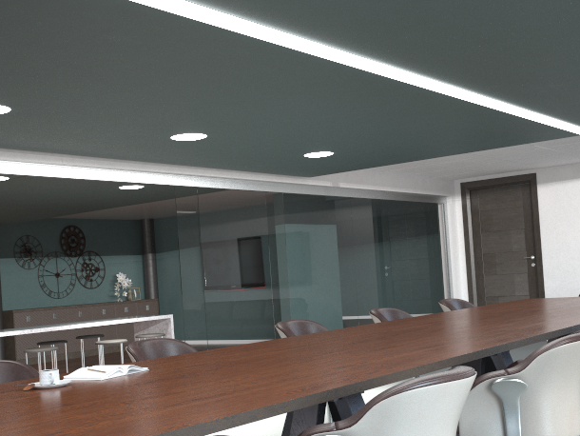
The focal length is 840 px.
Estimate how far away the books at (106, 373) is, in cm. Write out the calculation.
Opposite edges: (68, 373), (148, 371)
True size ≈ 29.4 cm
Size in the image = √((148 - 68)² + (373 - 371)²) = 80 px
Depth = focal length · true size / size in the image = 840 · 29.4 / 80 = 308.7 cm
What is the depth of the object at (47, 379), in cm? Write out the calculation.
Opposite edges: (28, 385), (71, 382)
True size ≈ 14.6 cm
Size in the image = √((71 - 28)² + (385 - 382)²) = 43 px
Depth = focal length · true size / size in the image = 840 · 14.6 / 43 = 285.2 cm
